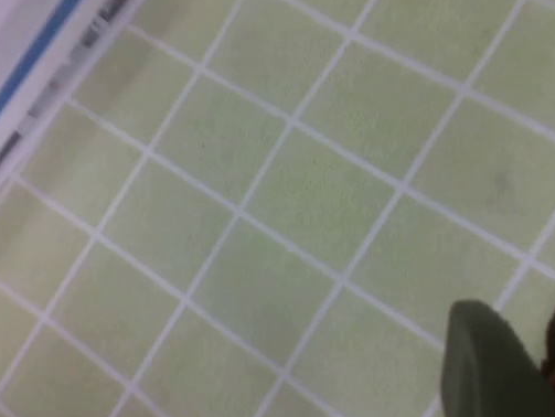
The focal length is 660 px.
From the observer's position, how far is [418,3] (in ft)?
0.833

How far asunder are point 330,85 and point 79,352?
145mm

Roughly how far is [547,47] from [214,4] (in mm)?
130

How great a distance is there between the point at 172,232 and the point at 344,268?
0.232ft

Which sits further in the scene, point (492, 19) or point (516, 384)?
point (492, 19)

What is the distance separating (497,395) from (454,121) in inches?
6.95

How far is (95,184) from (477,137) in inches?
6.00

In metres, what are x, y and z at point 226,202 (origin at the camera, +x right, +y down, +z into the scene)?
(-0.020, -0.002, 0.260)

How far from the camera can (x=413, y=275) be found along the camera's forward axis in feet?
0.769

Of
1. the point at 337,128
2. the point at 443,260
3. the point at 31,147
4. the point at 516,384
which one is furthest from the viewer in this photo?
the point at 31,147

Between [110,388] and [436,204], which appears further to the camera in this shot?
[110,388]

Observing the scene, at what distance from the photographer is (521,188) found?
230 millimetres

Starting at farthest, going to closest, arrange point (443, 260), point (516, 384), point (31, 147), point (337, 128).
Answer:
point (31, 147)
point (337, 128)
point (443, 260)
point (516, 384)

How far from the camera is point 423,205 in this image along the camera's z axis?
238 mm

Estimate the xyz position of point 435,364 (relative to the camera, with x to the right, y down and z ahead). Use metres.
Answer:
(0.054, 0.053, 0.227)

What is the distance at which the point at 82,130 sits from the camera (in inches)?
11.20

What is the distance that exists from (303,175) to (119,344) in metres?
0.099

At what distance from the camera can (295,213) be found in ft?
0.823

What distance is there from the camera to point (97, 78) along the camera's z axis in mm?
287

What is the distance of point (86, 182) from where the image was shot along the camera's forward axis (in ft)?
0.916

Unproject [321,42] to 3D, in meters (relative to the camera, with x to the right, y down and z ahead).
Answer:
(0.017, -0.065, 0.261)

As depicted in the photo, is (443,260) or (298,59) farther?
(298,59)

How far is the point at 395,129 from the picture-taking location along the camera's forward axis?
0.808ft
